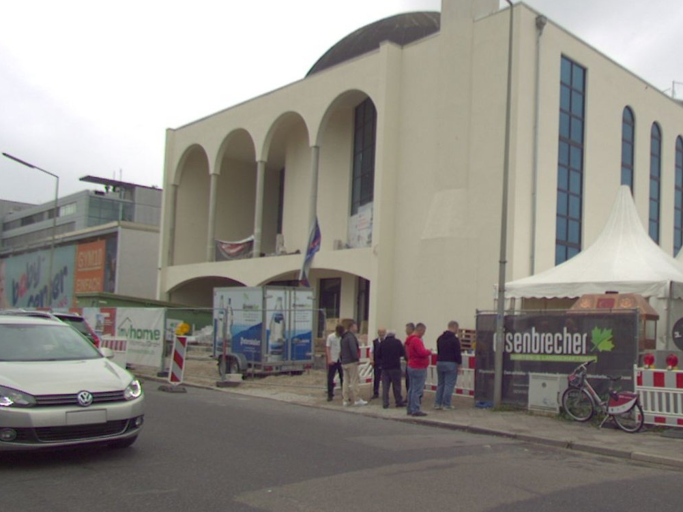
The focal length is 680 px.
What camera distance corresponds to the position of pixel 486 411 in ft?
42.9

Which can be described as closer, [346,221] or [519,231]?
[519,231]

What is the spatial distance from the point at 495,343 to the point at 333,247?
1661 centimetres

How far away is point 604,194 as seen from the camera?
24.2 m

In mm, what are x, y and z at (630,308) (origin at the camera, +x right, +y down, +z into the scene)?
(6139, 1074, 13768)

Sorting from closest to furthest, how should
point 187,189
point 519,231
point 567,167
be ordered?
point 519,231, point 567,167, point 187,189

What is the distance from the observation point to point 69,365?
789 centimetres

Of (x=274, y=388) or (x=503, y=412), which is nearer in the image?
(x=503, y=412)

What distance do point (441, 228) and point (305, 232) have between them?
34.4ft

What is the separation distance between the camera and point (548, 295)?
16.8 metres

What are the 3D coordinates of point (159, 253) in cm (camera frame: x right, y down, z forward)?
(-957, -8, 3826)

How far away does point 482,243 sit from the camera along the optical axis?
849 inches

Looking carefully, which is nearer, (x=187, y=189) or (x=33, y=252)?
(x=187, y=189)

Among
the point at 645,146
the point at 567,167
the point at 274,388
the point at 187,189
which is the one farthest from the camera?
the point at 187,189

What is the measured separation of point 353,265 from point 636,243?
37.6ft

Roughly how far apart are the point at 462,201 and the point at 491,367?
31.6 ft

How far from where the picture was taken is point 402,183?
2491 centimetres

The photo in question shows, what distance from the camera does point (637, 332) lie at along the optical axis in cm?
1158

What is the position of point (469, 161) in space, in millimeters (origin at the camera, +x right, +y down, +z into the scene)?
(4268, -3059, 22379)

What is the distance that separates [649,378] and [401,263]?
554 inches

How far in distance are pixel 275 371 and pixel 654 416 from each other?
36.3 ft

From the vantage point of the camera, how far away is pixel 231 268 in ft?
108

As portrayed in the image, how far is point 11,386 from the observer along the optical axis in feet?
23.5
